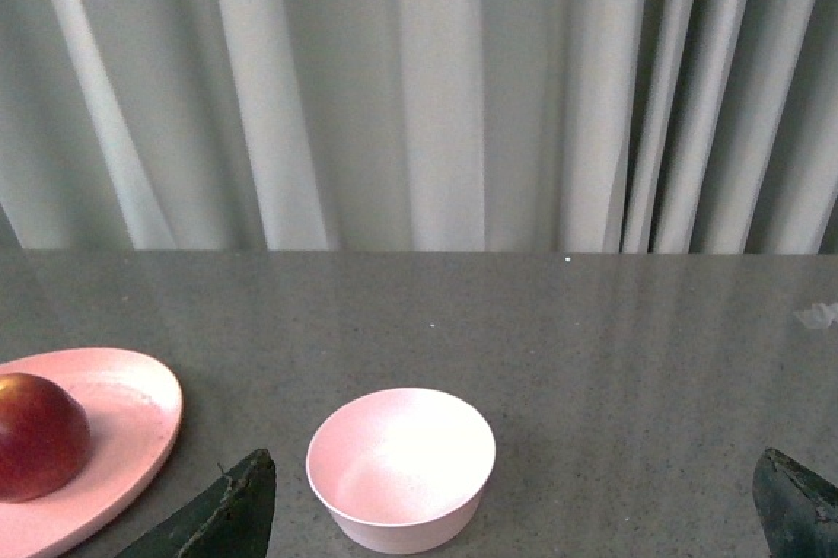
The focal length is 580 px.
- Would shifting the gripper to the left, as the camera sees it, shrink its sideways misalignment with the apple at pixel column 44, row 423?
- Yes.
- If the gripper moved left, as seen from its wrist camera, would that carry it toward the apple at pixel column 44, row 423?
- Yes.
